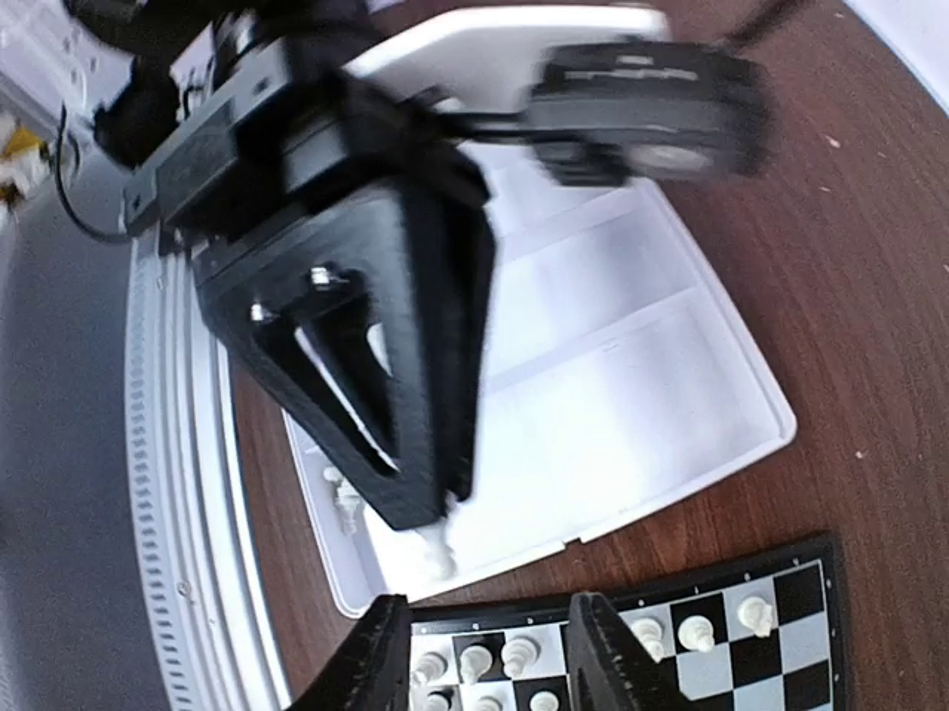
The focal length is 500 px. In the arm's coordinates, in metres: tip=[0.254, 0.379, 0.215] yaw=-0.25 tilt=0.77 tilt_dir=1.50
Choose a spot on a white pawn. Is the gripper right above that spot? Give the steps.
White pawn: pixel (522, 651)
Spot straight below the gripper: (550, 556)
Offset right in the image ≈ -0.016 m
Offset up in the image ≈ -0.056 m
Image right, in the arm's axes = (cos(yaw), sin(yaw)) = (cos(-0.25), sin(-0.25)) = (0.969, -0.247)
Image up, in the arm's axes = (-sin(yaw), cos(yaw)) = (0.247, 0.969)
Move = offset right × image right + offset up × image up = -0.016 × (0.969, -0.247) + (-0.056) × (0.247, 0.969) = (-0.029, -0.050) m
Target = tip + move = (0.254, 0.379) + (-0.029, -0.050) = (0.225, 0.329) m
Length of the move = √((-0.029)² + (-0.050)²) = 0.058 m
Lined up (within 0.02 m)? 0.058 ≥ 0.02, so no
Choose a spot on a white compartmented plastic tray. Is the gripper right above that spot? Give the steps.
White compartmented plastic tray: pixel (630, 393)
Spot straight below the gripper: (550, 556)
Offset right in the image ≈ 0.054 m
Offset up in the image ≈ 0.094 m
Image right, in the arm's axes = (cos(yaw), sin(yaw)) = (cos(-0.25), sin(-0.25)) = (0.969, -0.247)
Image up, in the arm's axes = (-sin(yaw), cos(yaw)) = (0.247, 0.969)
Move = offset right × image right + offset up × image up = 0.054 × (0.969, -0.247) + 0.094 × (0.247, 0.969) = (0.076, 0.078) m
Target = tip + move = (0.254, 0.379) + (0.076, 0.078) = (0.330, 0.457) m
Length of the move = √(0.076² + 0.078²) = 0.109 m
Lined up (within 0.02 m)? 0.109 ≥ 0.02, so no
